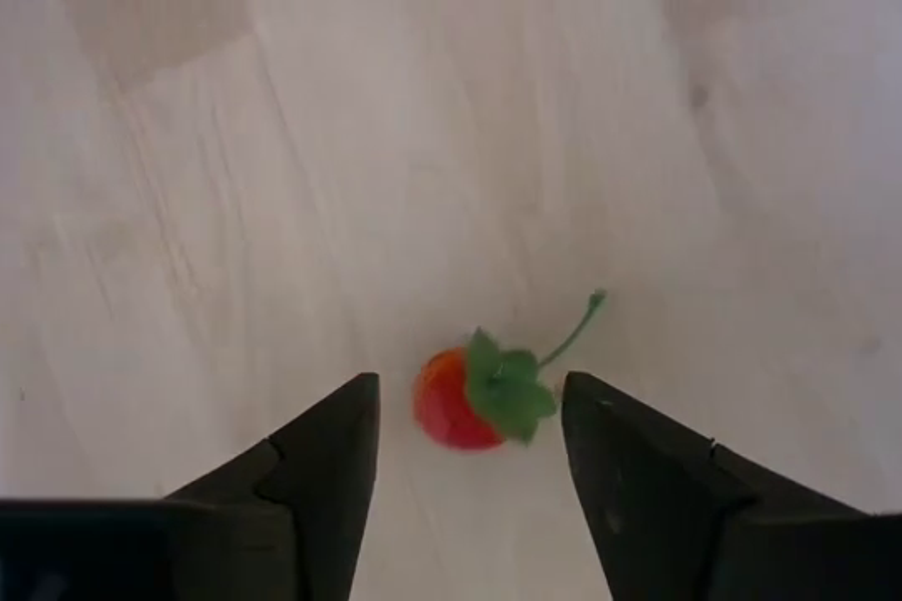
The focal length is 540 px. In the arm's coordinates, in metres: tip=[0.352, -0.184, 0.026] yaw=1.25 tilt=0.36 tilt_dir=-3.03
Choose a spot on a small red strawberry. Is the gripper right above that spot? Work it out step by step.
Small red strawberry: at (481, 398)
Spot straight below the gripper: (478, 391)
Gap right in the image: about 0.002 m
Gap up in the image: about -0.002 m
Image right, in the arm's axes = (cos(yaw), sin(yaw)) = (cos(1.25), sin(1.25)) = (0.315, 0.949)
Image up, in the arm's axes = (-sin(yaw), cos(yaw)) = (-0.949, 0.315)
Move = gap right * image right + gap up * image up = 0.002 * (0.315, 0.949) + (-0.002) * (-0.949, 0.315) = (0.003, 0.001) m
Target = tip + move = (0.352, -0.184) + (0.003, 0.001) = (0.355, -0.183) m
Distance to move = sqrt(0.003^2 + 0.001^2) = 0.003 m
Lined up (within 0.02 m)? 0.003 < 0.02, so yes
